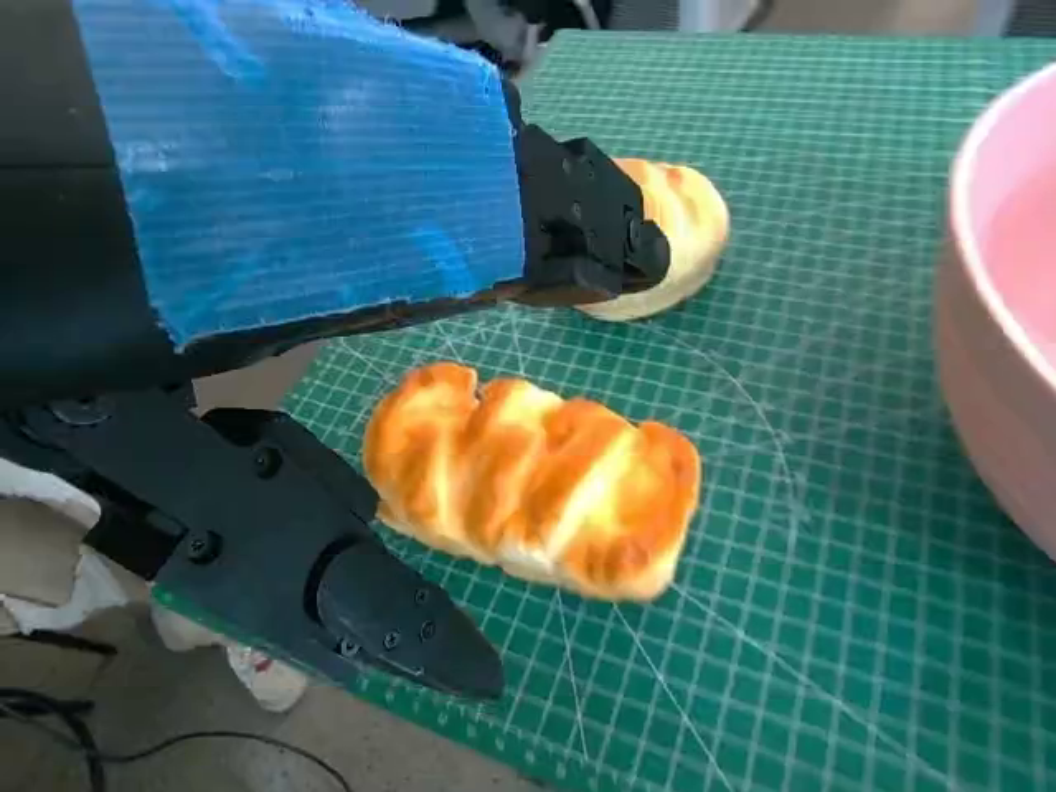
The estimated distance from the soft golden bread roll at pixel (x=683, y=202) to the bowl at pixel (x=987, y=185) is 98 mm.
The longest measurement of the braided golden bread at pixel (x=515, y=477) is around 107 mm.
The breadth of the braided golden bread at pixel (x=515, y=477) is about 57 mm.
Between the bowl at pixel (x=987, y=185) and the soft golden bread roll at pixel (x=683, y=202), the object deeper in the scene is the soft golden bread roll.
